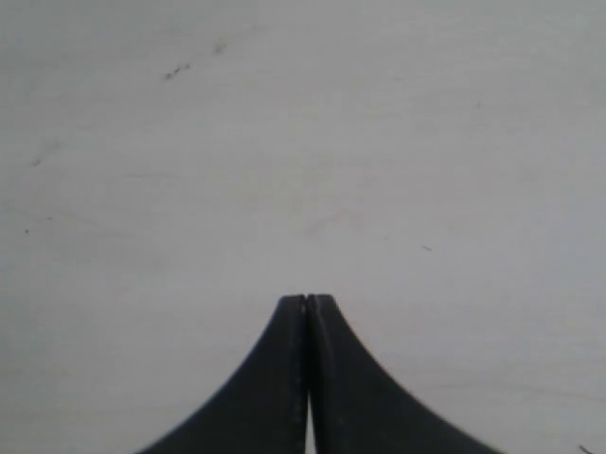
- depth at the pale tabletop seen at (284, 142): 8.9 in
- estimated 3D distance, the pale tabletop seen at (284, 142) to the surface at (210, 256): 2.6 in
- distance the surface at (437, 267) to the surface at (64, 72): 8.4 in
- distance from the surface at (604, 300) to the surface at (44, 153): 10.4 in
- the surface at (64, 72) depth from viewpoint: 9.8 in
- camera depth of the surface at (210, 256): 8.3 in
